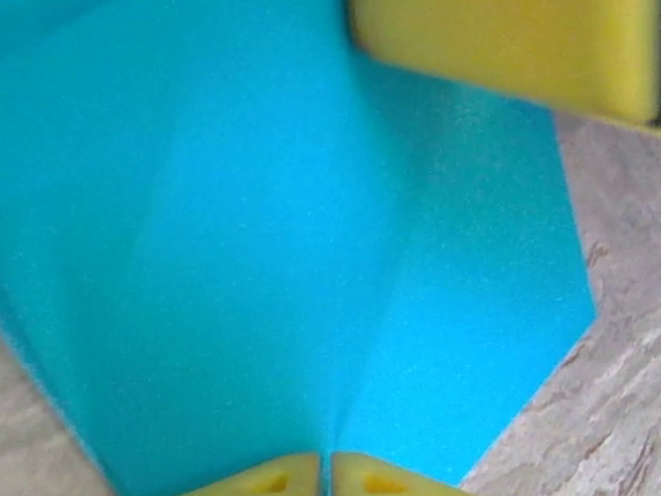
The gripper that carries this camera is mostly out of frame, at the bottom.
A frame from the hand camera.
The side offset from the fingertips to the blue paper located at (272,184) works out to 7 mm to the left.
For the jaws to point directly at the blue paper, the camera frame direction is up.
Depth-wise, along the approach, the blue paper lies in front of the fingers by 11 mm.
